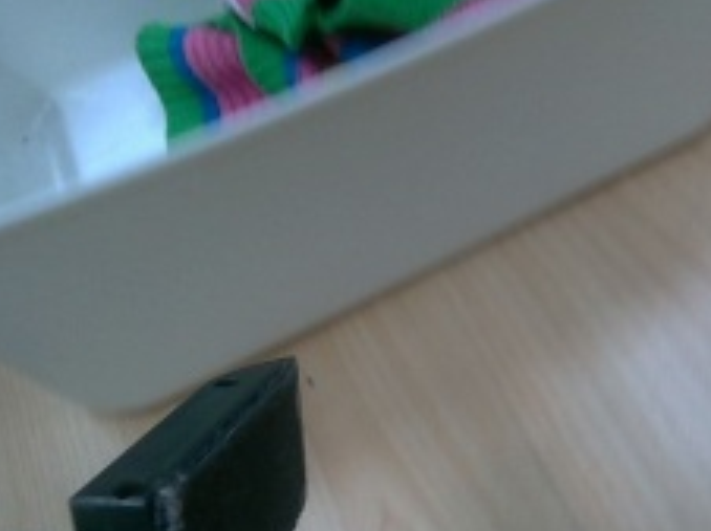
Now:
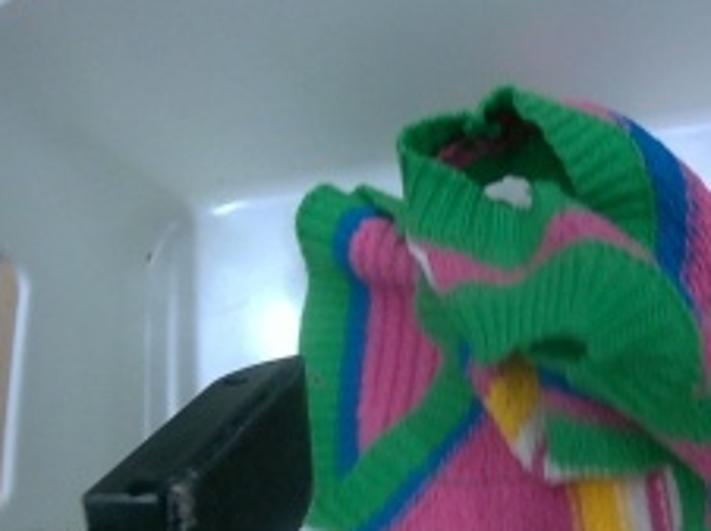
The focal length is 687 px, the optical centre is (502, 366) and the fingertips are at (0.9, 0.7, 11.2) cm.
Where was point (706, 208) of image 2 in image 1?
out of view
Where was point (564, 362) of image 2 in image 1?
[338, 7]
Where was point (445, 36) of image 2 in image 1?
out of view
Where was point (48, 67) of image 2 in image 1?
out of view
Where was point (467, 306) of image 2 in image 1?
[268, 4]
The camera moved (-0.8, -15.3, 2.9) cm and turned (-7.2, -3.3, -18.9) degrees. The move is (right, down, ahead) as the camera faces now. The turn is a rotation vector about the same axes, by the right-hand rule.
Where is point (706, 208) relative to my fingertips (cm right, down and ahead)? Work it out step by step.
In image 1: out of view, so can't triangulate
Estimated depth ≈ 20.7 cm
Right of the camera = (x - centre x) · depth / focal length = (706 - 502) · 20.7 / 687 = 6.1 cm
Down from the camera = (y - centre y) · depth / focal length = (208 - 366) · 20.7 / 687 = -4.8 cm
Offset = (right, down, depth) - fingertips = (6.1, -4.8, 20.7) - (0.9, 0.7, 11.2) = (5.2, -5.5, 9.5) cm
Between the fingers? no
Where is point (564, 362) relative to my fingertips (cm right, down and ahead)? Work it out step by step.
In image 1: (338, 7)
Lens distortion: small
Without the rotation = (338, 7) rotated by (7.2, 3.3, 18.9) degrees = (515, -138)
Shift in y = -138 - 362 = -500 px
Pixels from centre = -138 - 366 = -504 px
Depth = (focal length · move down - pixels from centre · move ahead) / shift = (687 · (-15.3) - (-504) · 2.9) / (-500) = (-10511.1 - (-1461.6)) / (-500) = -9049.5 / (-500) = 18.1 cm
Right of the camera = (x - centre x) · depth / focal length = (564 - 502) · 18.1 / 687 = 1.6 cm
Down from the camera = (y - centre y) · depth / focal length = (362 - 366) · 18.1 / 687 = -0.1 cm
Offset = (right, down, depth) - fingertips = (1.6, -0.1, 18.1) - (0.9, 0.7, 11.2) = (0.7, -0.8, 6.9) cm
Between the fingers? no
